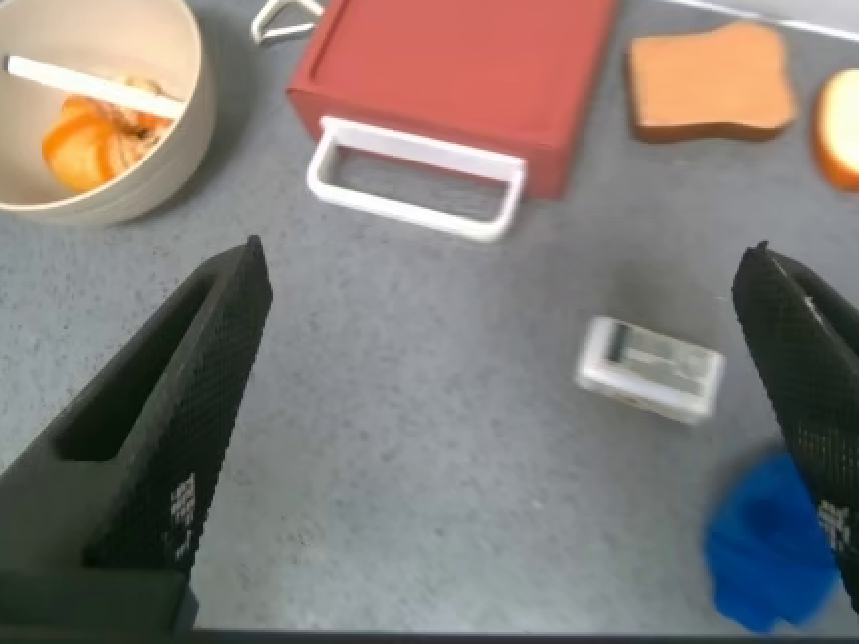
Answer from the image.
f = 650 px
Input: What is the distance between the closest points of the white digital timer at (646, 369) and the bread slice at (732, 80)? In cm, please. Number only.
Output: 15
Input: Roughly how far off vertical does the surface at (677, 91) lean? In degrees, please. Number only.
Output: 90
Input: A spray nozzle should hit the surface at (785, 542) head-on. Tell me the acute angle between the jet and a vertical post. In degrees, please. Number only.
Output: 11
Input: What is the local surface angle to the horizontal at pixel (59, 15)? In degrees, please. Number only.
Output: 70
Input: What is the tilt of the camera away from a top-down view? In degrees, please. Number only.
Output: 18
